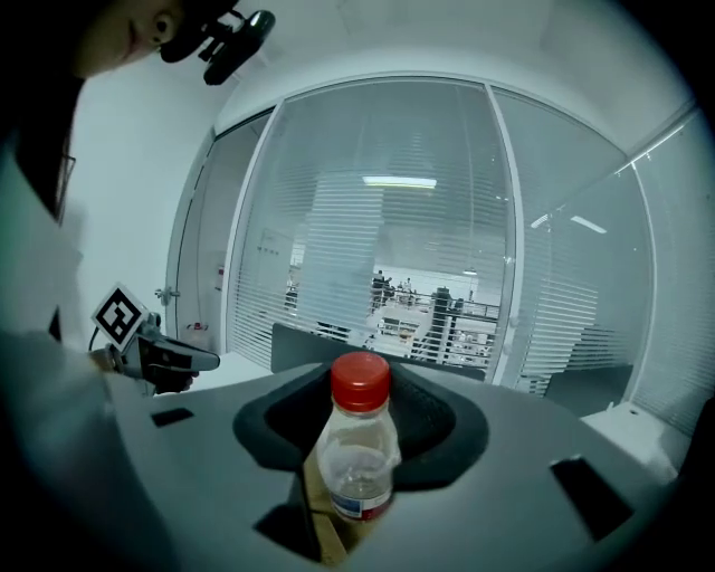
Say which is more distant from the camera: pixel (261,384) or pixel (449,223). pixel (449,223)
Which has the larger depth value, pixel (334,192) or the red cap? pixel (334,192)
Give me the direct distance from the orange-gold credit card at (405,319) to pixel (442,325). I'd need a view that shows the orange-gold credit card, and this one doesn't.
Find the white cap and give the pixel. I don't see a white cap.
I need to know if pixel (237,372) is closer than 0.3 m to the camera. no
